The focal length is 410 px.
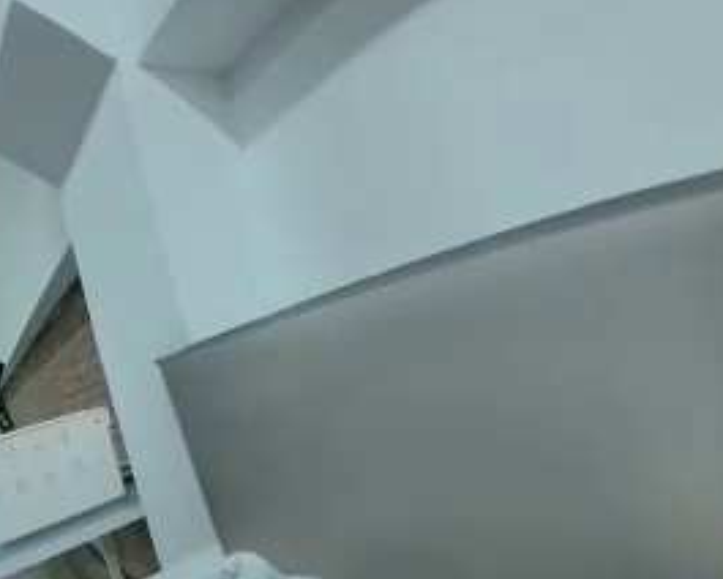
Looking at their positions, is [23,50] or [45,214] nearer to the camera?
[23,50]

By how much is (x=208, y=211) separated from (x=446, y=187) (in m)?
0.323

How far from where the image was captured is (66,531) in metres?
0.597

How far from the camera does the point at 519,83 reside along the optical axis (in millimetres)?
440

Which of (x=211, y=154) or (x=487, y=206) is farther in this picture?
(x=211, y=154)

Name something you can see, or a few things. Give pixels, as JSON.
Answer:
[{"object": "basket wall", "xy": [566, 416]}]

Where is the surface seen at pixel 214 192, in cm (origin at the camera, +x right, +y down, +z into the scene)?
(-21.2, -15.2, 60.3)

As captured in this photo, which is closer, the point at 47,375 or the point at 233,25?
the point at 233,25

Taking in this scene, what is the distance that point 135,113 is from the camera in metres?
0.542

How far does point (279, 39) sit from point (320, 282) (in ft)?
1.225

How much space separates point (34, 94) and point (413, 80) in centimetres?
62.3

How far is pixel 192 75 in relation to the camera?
0.644 m

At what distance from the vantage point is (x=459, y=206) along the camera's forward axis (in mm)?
491

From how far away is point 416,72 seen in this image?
502mm

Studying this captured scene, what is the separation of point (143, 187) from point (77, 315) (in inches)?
42.40

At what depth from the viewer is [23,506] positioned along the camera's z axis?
1.759ft

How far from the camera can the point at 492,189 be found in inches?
18.46

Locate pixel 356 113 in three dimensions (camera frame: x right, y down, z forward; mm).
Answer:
(0, -229, 554)
